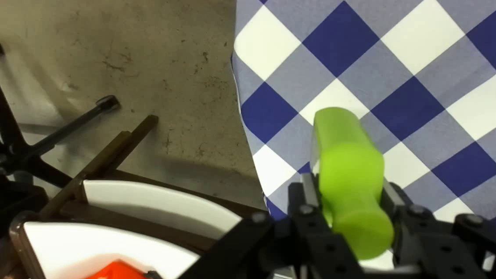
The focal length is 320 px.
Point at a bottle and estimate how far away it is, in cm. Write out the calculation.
Location: (351, 169)
Endpoints: (318, 190), (384, 175)
Size in pixels = √((384 - 318)² + (190 - 175)²) = 68 px
Real size ≈ 3.1 cm
Distance = focal length · real size / size in pixels = 320 · 3.1 / 68 = 14.6 cm
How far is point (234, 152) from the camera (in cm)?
112.5
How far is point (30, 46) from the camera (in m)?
1.048
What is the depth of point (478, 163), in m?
0.284
